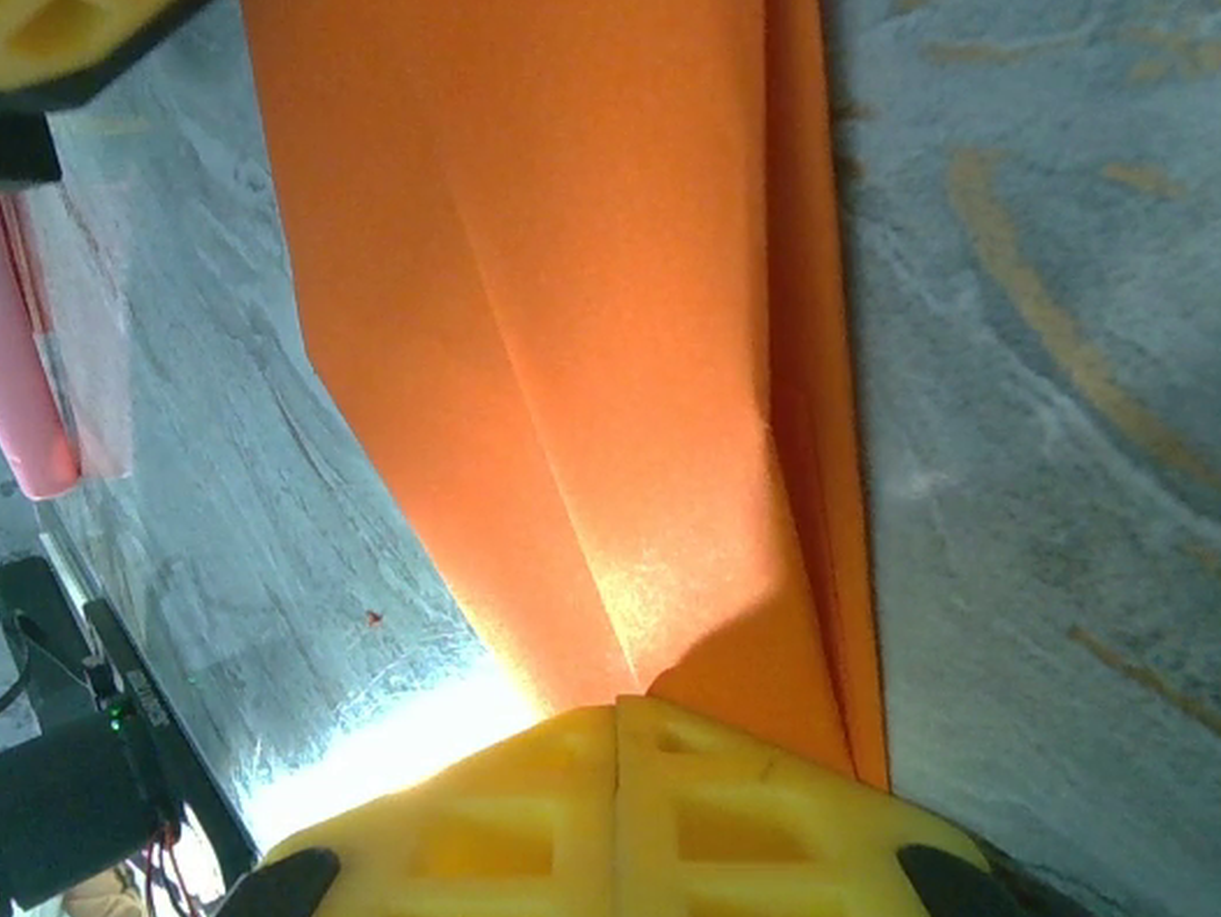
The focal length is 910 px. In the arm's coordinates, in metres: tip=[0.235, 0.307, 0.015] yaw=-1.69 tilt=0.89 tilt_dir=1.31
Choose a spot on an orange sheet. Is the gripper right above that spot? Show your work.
Orange sheet: pixel (542, 61)
Where the gripper would land: (645, 732)
Offset right in the image ~ -0.008 m
Offset up in the image ~ 0.068 m
Image right, in the arm's axes = (cos(yaw), sin(yaw)) = (cos(-1.69), sin(-1.69)) = (-0.119, -0.993)
Image up, in the arm's axes = (-sin(yaw), cos(yaw)) = (0.993, -0.119)
Move = offset right * image right + offset up * image up = -0.008 * (-0.119, -0.993) + 0.068 * (0.993, -0.119) = (0.068, 0.000) m
Target = tip + move = (0.235, 0.307) + (0.068, 0.000) = (0.303, 0.307) m
Length of the move = sqrt(0.068**2 + 0.000**2) = 0.068 m
Lined up (within 0.02 m)? 0.068 >= 0.02, so no
